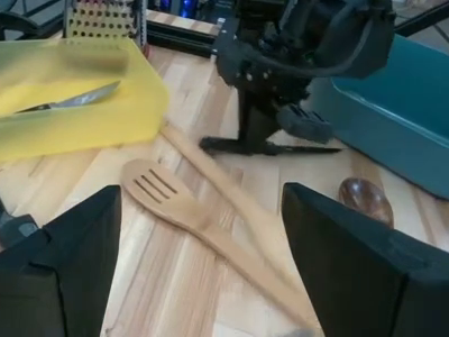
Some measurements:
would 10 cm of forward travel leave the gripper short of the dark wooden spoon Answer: yes
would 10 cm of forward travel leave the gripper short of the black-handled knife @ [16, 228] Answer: yes
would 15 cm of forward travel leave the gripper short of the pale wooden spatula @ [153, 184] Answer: yes
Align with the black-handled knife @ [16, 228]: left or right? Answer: left
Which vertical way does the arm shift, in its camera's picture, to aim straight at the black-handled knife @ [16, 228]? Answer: down
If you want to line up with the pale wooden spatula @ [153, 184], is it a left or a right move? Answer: left
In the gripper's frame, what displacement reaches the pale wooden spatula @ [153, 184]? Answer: left by 3.5 cm; down by 13.5 cm; forward by 27.4 cm
